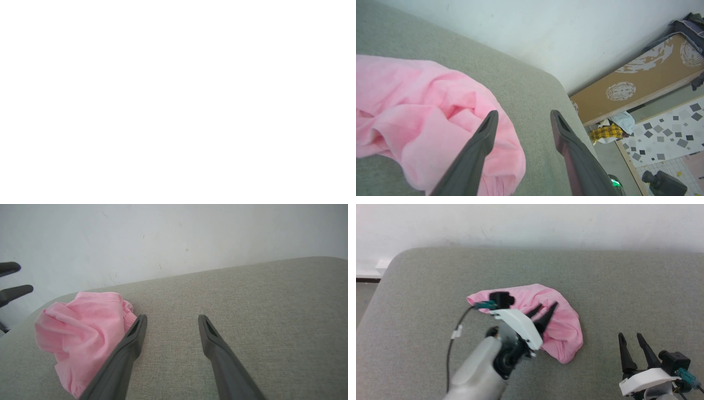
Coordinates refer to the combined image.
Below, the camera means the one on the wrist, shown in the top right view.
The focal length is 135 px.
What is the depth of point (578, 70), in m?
0.91
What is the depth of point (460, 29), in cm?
45.8
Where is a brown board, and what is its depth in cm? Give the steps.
Location: (641, 82)
Endpoints: (627, 63), (649, 100)
Size in the image = √((649 - 627)² + (100 - 63)²) = 43 px
Physical size ≈ 28.4 cm
Depth = focal length · physical size / size in the image = 135 · 28.4 / 43 = 89.2 cm
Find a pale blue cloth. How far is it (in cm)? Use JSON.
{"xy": [623, 121], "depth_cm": 121.8}
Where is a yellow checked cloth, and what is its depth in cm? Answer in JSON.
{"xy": [606, 131], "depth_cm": 124.1}
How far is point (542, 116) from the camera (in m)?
0.38
